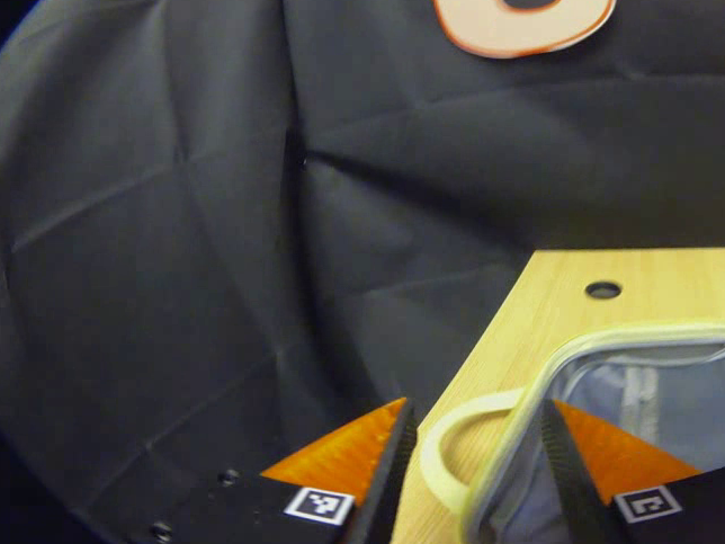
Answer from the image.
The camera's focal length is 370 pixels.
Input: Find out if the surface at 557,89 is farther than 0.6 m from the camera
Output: nope
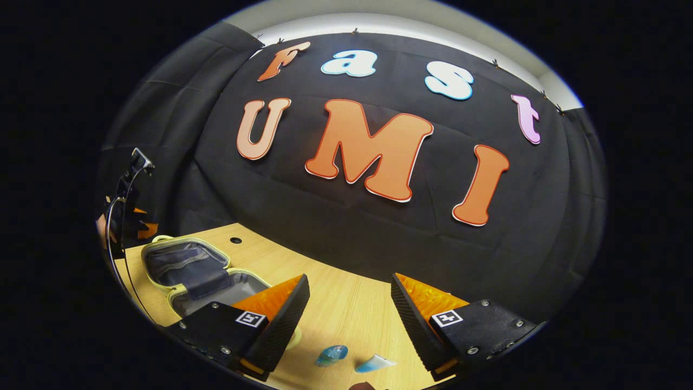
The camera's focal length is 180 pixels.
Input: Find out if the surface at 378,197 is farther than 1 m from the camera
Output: nope
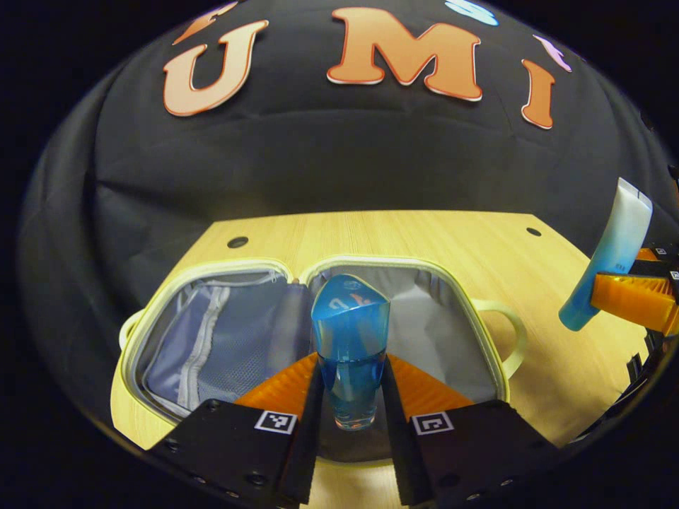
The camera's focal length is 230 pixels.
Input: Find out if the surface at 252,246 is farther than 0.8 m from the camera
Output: nope
